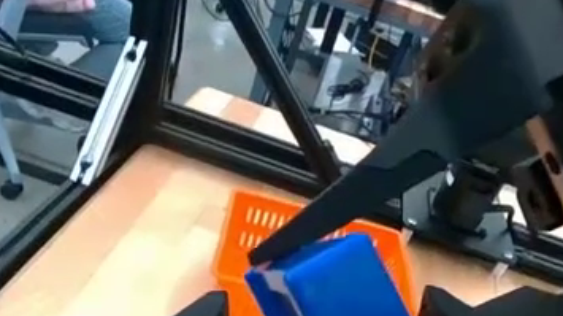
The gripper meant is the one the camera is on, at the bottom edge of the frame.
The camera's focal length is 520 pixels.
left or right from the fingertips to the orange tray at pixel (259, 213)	left
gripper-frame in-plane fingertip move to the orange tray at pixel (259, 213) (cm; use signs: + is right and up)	(-2.9, -9.2)
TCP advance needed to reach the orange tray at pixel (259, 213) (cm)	32.5
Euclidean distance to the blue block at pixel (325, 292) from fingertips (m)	0.023
